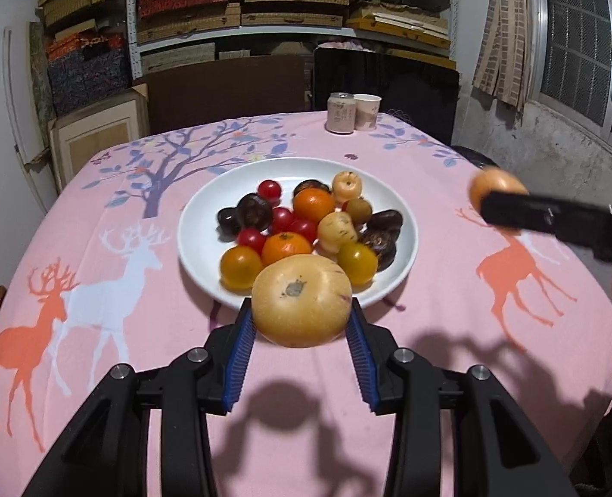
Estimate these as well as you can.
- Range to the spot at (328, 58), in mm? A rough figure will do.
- 1066 millimeters
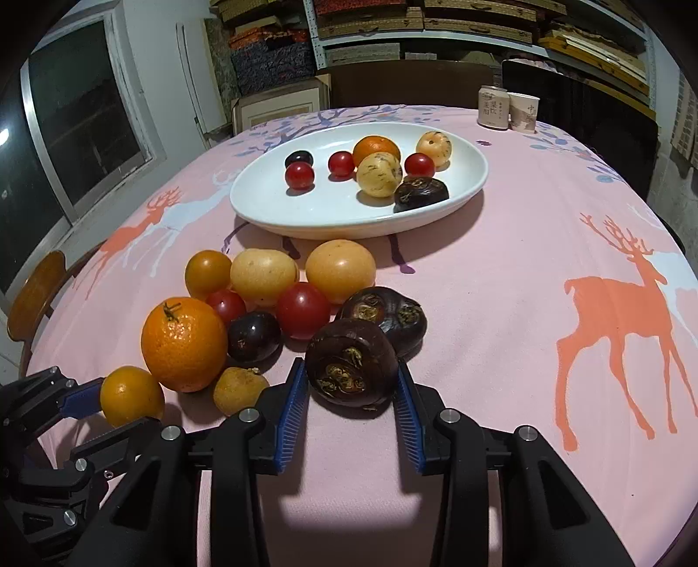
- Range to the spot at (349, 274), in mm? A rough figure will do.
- 149 millimeters
